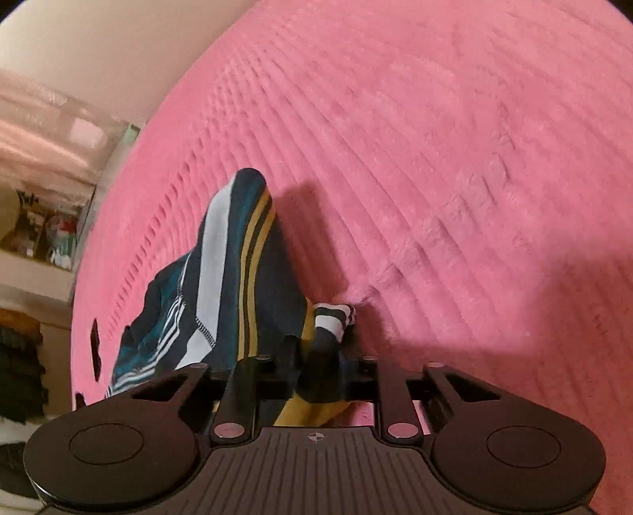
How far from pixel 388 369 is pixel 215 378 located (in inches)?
2.13

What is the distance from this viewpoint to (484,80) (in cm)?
14.2

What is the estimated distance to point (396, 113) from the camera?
181 mm

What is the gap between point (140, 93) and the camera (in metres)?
0.71

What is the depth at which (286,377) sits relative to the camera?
0.296 feet

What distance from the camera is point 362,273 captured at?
0.555 ft

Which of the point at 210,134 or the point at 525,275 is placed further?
the point at 210,134

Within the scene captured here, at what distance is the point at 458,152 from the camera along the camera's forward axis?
0.484 ft

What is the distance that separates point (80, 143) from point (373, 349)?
178.6cm

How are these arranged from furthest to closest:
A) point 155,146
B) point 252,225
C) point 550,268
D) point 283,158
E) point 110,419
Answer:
point 155,146
point 283,158
point 252,225
point 550,268
point 110,419

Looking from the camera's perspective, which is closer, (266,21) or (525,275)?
(525,275)

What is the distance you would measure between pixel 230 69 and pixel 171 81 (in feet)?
1.70

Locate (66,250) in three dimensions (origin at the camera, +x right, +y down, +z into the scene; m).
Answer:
(-1.740, -0.169, 1.543)

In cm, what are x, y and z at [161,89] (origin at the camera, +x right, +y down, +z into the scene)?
(-49.1, -60.2, 73.1)

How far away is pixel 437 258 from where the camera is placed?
14.4cm

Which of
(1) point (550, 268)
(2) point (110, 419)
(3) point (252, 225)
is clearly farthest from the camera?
(3) point (252, 225)

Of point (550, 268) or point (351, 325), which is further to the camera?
point (351, 325)

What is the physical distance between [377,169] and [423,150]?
0.03 metres

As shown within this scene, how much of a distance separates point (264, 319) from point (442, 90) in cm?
18.9

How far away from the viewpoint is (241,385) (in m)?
0.08

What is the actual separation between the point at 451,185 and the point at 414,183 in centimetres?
2.3

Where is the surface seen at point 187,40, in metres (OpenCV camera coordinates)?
(-0.383, -0.716, 0.630)

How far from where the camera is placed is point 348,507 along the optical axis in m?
0.04
